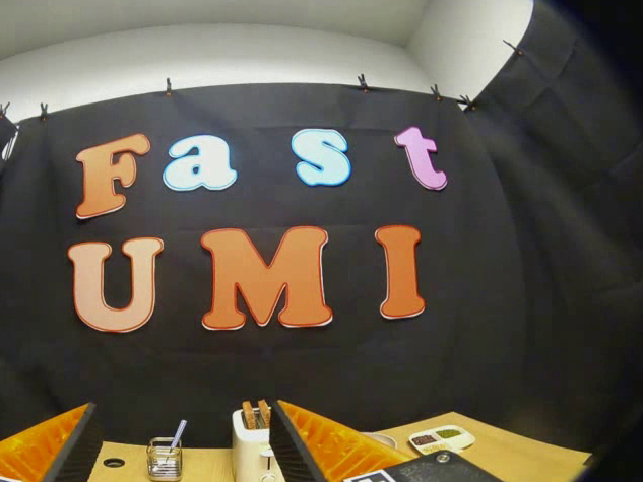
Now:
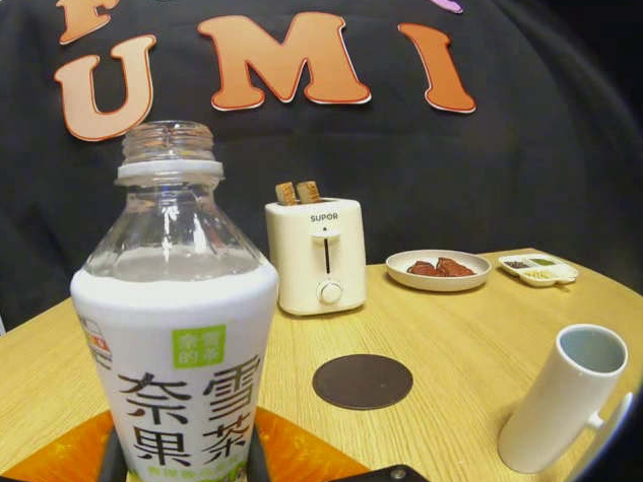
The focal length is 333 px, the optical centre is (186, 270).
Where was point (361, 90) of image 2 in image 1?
[325, 313]
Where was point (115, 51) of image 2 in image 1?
[126, 247]
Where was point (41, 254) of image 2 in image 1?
[38, 400]
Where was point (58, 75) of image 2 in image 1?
[72, 253]
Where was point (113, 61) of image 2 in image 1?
[123, 257]
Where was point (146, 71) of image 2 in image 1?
[151, 277]
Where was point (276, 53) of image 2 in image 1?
[262, 276]
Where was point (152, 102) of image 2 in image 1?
[153, 310]
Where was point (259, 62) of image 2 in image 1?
[246, 285]
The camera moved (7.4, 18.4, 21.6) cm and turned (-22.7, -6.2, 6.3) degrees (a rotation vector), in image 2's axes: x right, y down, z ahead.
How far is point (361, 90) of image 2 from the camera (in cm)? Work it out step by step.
In image 1: (325, 313)
Lens distortion: too large to triangulate
Depth by eye ≈ 51.1 cm
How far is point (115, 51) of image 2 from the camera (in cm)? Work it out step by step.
In image 1: (126, 247)
Lens distortion: too large to triangulate
Depth by eye ≈ 61.5 cm
